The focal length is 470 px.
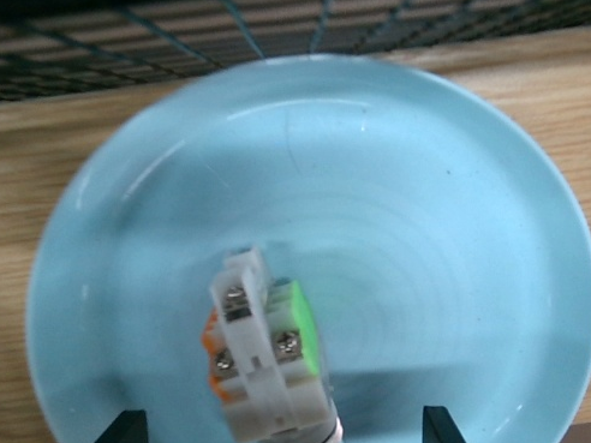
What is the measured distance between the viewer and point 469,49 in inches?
5.75

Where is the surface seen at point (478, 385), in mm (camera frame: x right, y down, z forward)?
(71, 64, 174)

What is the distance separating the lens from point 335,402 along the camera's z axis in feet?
0.576

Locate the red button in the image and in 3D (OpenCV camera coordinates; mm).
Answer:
(272, 370), at (-6, 42, 128)

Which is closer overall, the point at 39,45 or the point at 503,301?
the point at 39,45

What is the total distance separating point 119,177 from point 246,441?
0.086m

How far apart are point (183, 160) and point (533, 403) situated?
15.3 centimetres

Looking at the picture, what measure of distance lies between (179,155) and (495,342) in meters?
0.131

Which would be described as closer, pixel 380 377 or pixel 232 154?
pixel 232 154

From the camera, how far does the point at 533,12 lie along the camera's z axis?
0.352 ft

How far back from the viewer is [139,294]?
16.0cm

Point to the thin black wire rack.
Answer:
(169,22)

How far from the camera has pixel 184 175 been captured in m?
0.149

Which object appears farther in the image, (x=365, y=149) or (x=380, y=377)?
(x=380, y=377)

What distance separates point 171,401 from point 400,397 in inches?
3.42

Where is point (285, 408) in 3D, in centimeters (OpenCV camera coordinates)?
(-0.3, 5.4, 13.1)

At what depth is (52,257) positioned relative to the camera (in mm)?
139

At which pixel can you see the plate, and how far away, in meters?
[446,238], 0.160 meters

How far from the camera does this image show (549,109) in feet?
0.496

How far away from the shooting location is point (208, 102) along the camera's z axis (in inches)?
5.22
